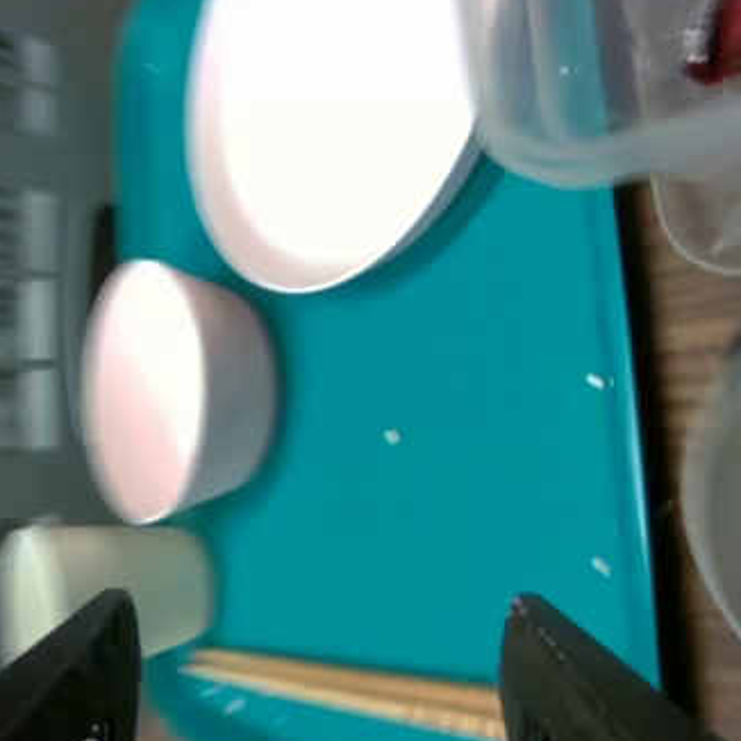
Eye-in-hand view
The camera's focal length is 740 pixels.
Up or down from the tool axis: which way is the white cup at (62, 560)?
down

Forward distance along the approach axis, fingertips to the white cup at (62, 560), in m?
0.187 metres

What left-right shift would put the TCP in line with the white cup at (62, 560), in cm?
11.3 centimetres left

